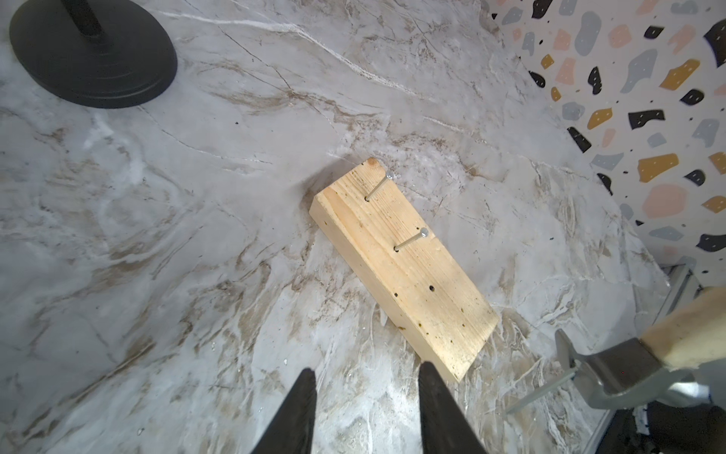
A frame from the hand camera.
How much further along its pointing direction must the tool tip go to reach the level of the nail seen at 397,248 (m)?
0.140m.
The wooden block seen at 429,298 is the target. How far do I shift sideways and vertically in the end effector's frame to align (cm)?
6.5cm to the right / 6.5cm down.
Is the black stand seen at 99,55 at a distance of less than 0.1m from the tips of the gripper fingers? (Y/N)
N.
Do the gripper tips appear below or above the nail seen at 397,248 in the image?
Below.
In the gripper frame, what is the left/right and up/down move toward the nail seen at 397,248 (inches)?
1.4in to the right / 1.0in down.
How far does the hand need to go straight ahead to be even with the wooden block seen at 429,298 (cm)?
12.1cm.
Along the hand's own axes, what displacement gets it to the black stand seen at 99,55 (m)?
0.220m to the left / 0.119m up / 0.197m forward.
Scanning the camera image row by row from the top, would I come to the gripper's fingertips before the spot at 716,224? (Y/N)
N.
